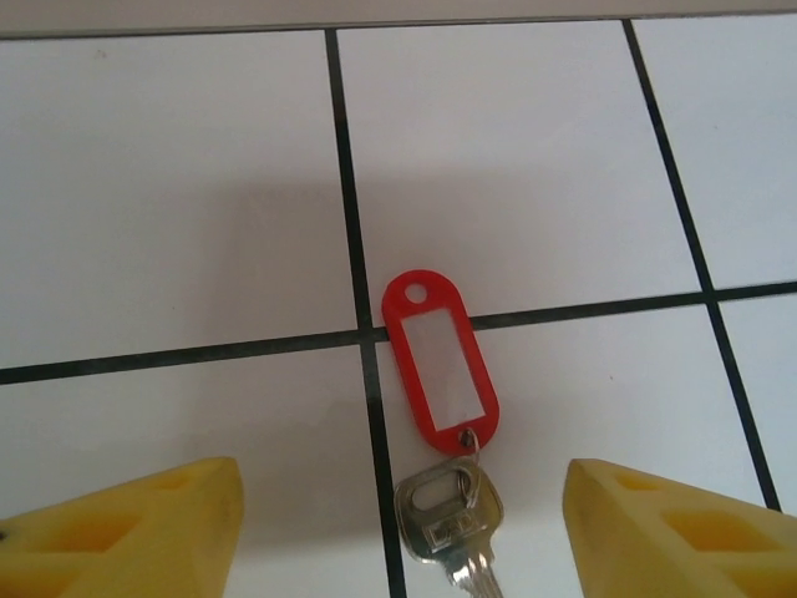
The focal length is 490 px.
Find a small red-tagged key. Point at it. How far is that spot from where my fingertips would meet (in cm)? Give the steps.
Where the fingertips would meet: pixel (403, 481), depth ≈ 9.4 cm
Small red-tagged key: pixel (421, 298), depth ≈ 13.2 cm
Ahead = object depth - fingertip depth = 13.2 - 9.4 = 3.8 cm
Right of the fingertips ≈ 0.5 cm
Down from the fingertips ≈ -3.5 cm
Total distance = sqrt(ahead^2 + right^2 + down^2) = sqrt(3.8^2 + 0.5^2 + (-3.5)^2) = 5.2 cm
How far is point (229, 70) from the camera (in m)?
0.146
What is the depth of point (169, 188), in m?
0.134
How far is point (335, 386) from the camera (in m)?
0.125
